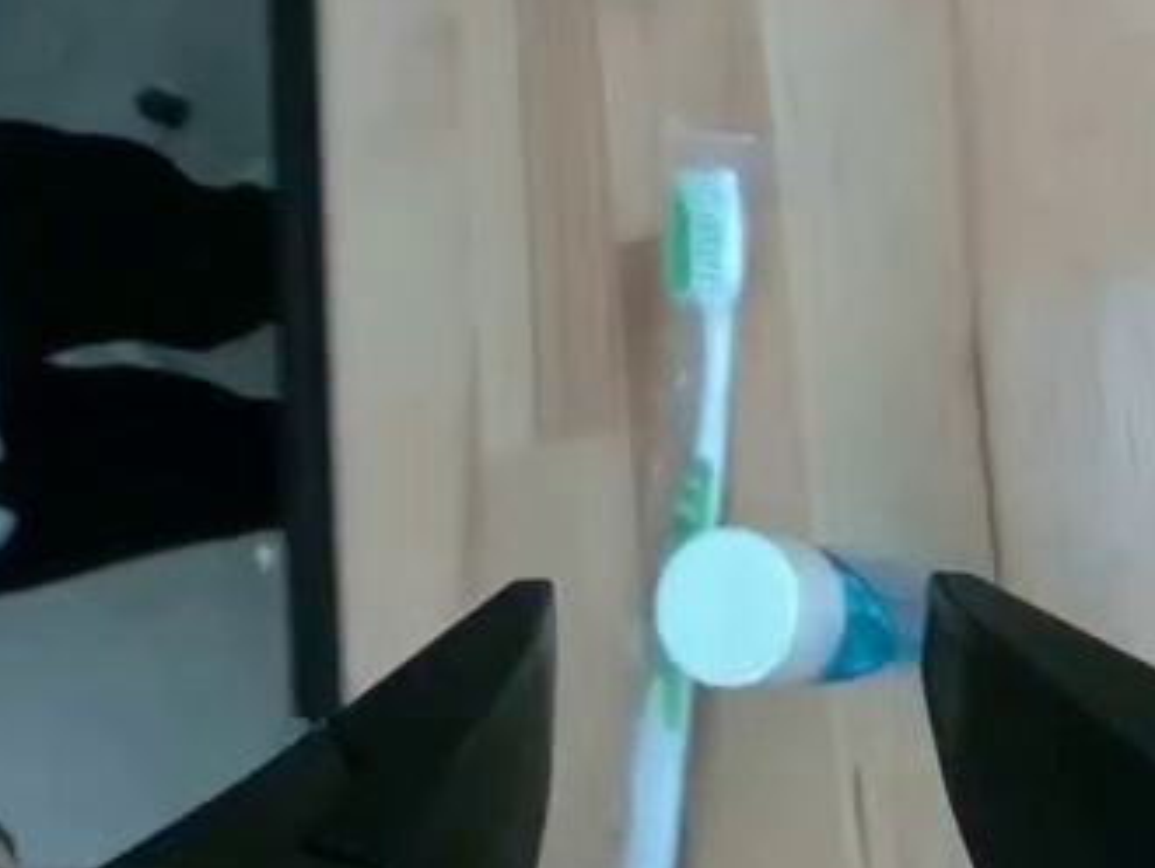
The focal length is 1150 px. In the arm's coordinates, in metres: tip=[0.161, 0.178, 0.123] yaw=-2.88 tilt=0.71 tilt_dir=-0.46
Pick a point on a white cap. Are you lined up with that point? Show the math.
White cap: at (733, 610)
Going straight down, the gripper lands at: (1083, 593)
Error right in the picture ≈ -0.028 m
Error up in the picture ≈ 0.000 m
Picture right, in the arm's axes = (cos(yaw), sin(yaw)) = (cos(-2.88), sin(-2.88)) = (-0.966, -0.259)
Picture up, in the arm's axes = (-sin(yaw), cos(yaw)) = (0.259, -0.966)
Move = error right × picture right + error up × picture up = -0.028 × (-0.966, -0.259) + 0.000 × (0.259, -0.966) = (0.027, 0.007) m
Target = tip + move = (0.161, 0.178) + (0.027, 0.007) = (0.188, 0.185) m
Length of the move = √(0.027² + 0.007²) = 0.028 m
Lined up (within 0.02 m)? 0.028 ≥ 0.02, so no
